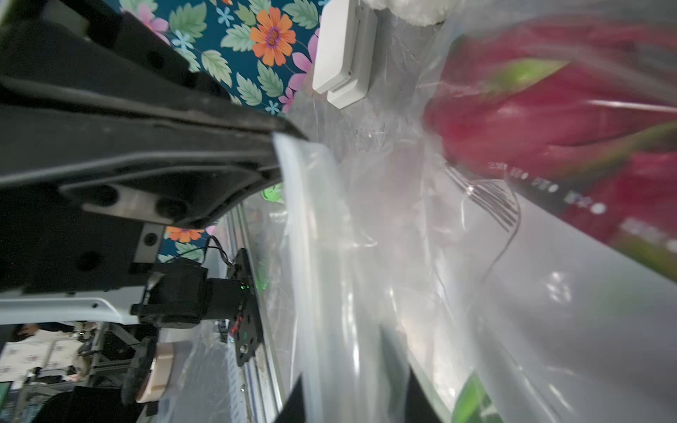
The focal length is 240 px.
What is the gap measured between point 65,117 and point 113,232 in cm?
4.5

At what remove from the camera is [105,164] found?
0.066 metres

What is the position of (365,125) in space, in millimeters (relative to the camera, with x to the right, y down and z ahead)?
(26, -104, 326)

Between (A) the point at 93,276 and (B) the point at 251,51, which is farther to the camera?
(B) the point at 251,51

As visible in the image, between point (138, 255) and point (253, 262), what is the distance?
1.248 feet

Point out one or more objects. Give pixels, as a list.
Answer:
- bag (365, 184)

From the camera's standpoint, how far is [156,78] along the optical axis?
70mm

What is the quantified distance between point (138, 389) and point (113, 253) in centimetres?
83.0

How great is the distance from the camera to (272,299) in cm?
37.9

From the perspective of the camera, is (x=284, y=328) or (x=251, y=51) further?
(x=251, y=51)

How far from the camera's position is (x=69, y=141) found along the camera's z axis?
0.064 meters

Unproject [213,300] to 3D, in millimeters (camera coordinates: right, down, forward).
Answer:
(-223, 146, 396)

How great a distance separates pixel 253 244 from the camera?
1.585 feet

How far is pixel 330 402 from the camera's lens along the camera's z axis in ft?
0.209

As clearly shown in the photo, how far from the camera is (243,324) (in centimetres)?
40.5

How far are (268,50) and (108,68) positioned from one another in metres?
0.562

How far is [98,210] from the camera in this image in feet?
0.270

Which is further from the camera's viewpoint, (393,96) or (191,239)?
(191,239)
